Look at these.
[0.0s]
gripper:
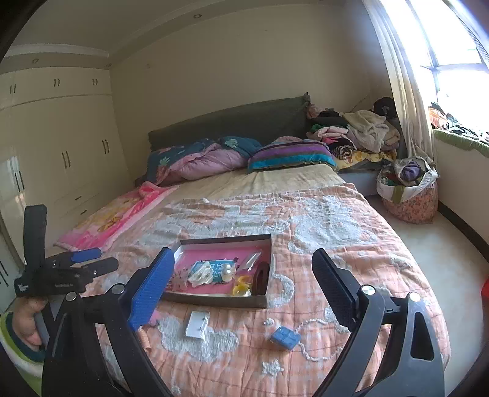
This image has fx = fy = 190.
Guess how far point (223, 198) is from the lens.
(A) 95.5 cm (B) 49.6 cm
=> A
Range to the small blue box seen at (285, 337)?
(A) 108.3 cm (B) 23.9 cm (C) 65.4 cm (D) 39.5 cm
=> B
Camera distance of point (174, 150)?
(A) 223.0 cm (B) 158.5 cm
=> B
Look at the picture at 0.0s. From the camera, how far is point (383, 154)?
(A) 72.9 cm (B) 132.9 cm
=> B
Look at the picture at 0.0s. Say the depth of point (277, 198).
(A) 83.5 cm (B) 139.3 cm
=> A
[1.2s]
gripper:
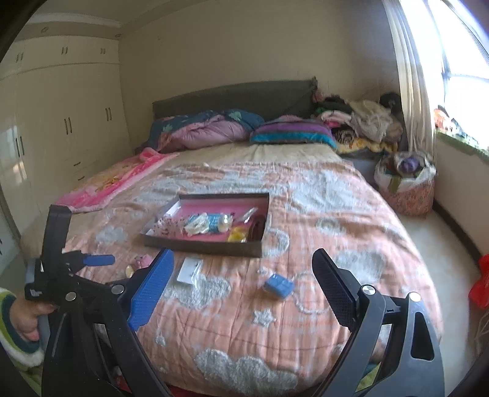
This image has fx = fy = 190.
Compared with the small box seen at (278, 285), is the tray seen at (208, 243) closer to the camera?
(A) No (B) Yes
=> A
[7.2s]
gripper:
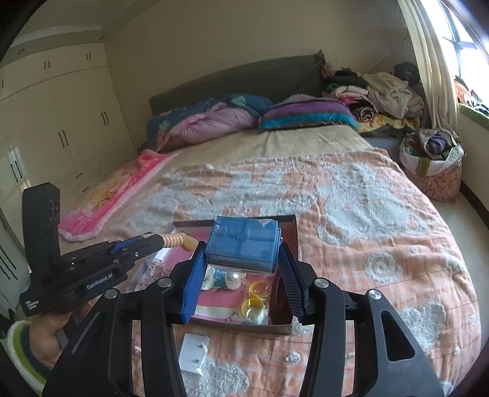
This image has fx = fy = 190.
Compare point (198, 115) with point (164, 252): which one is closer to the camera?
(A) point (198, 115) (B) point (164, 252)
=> B
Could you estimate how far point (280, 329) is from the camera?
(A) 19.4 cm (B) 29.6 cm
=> A
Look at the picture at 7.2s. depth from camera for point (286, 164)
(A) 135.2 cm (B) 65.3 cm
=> B
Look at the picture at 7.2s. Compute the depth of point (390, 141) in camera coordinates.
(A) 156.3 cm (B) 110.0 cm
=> B
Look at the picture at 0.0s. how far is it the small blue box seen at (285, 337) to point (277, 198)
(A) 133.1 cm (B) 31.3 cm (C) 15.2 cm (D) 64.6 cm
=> D
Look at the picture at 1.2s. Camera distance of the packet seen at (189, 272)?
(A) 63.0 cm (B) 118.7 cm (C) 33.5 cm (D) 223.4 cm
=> C
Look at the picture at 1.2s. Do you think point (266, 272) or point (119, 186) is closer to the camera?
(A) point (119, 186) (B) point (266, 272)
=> B
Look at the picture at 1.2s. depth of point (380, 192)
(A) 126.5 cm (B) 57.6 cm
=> A
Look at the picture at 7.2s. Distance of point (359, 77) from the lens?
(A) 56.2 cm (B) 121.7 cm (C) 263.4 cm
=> B
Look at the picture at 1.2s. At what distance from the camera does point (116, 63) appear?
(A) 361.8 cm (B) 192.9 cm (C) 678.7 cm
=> B
